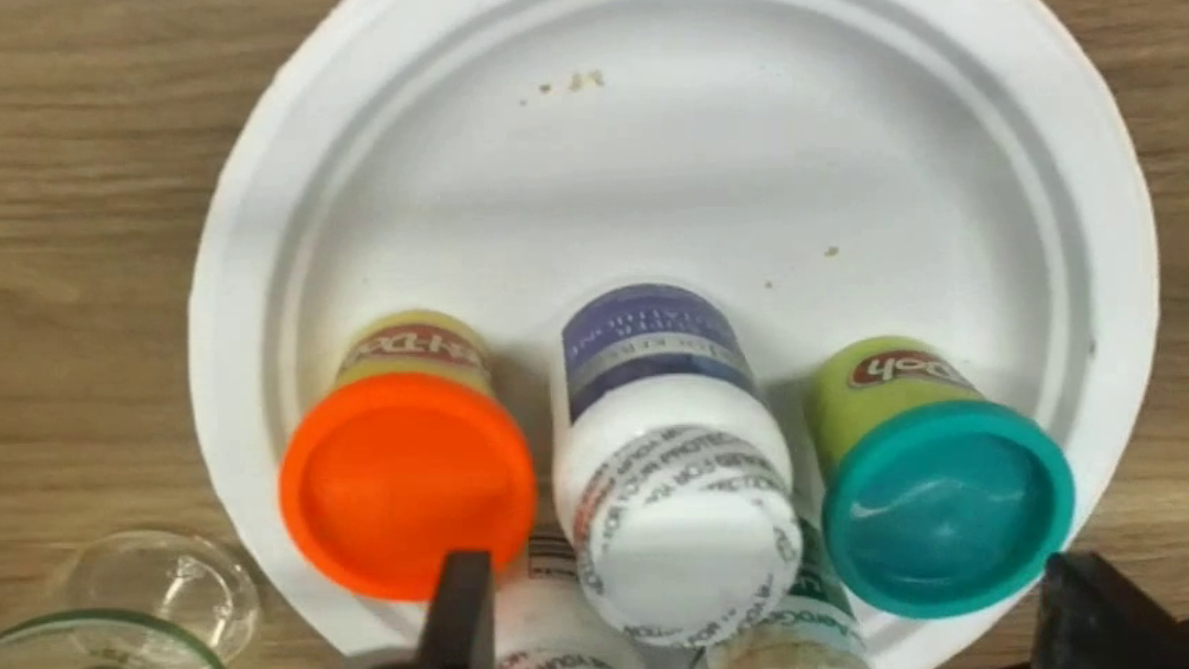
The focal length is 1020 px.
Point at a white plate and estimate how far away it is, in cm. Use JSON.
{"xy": [816, 139], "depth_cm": 22.6}
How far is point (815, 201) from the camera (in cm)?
23.3
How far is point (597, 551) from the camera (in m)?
0.177
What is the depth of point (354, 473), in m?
0.203
